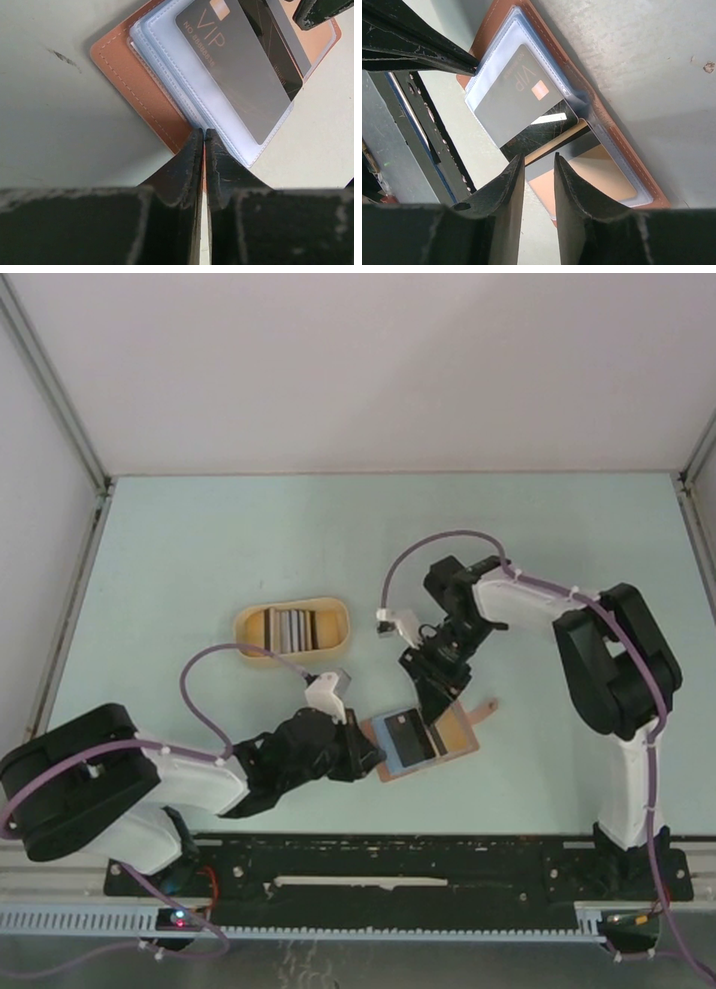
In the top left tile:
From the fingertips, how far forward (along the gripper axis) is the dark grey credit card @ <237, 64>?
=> 3.1 centimeters more.
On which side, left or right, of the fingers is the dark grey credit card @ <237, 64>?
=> Looks like right.
